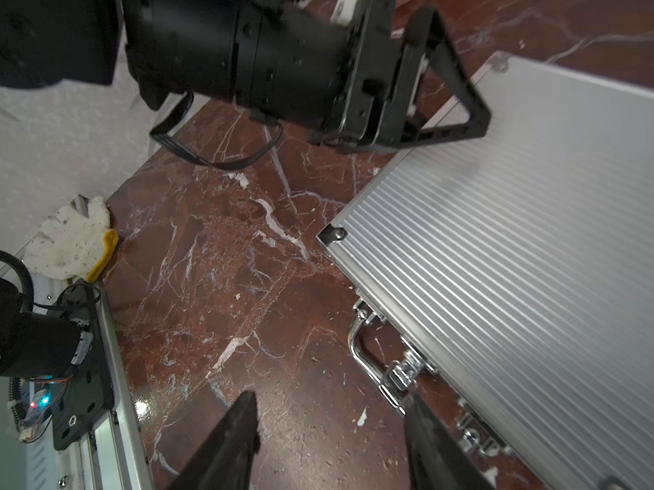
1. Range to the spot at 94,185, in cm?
53.5 cm.
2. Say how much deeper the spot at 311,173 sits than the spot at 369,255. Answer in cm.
14.2 cm.
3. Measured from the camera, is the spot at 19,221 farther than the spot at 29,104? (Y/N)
Y.
